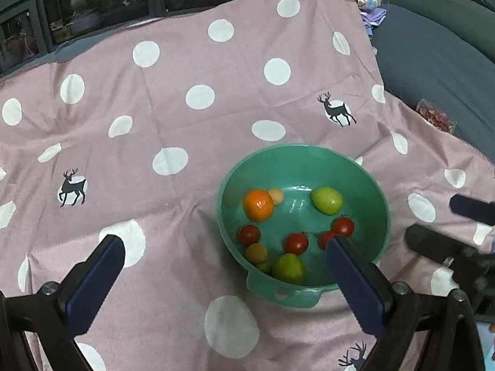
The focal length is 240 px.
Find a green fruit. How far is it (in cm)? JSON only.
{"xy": [326, 197], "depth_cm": 31.7}
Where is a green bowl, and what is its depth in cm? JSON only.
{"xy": [297, 169], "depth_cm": 34.3}
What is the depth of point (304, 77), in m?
0.546
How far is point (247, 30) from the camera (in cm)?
54.9
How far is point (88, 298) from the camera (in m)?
0.067
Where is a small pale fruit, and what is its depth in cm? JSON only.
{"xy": [276, 194], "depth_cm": 33.6}
